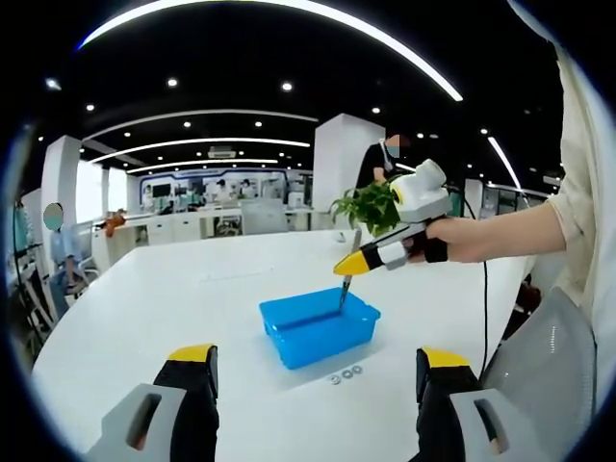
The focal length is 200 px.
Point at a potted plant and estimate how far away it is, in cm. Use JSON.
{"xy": [369, 206], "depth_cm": 73.1}
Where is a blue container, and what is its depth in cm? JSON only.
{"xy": [309, 331], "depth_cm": 33.4}
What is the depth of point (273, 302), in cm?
32.8
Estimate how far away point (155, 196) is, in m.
3.88
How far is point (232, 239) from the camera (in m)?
1.02
